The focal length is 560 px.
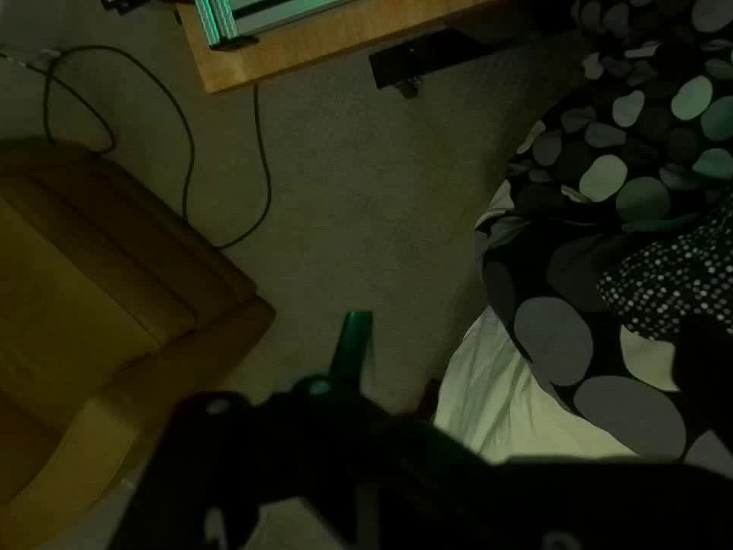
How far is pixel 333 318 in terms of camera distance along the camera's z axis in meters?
1.276

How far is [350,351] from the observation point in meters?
0.135

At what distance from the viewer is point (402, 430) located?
0.096 metres

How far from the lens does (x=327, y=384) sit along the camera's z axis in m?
0.118

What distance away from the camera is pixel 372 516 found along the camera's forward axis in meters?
0.097
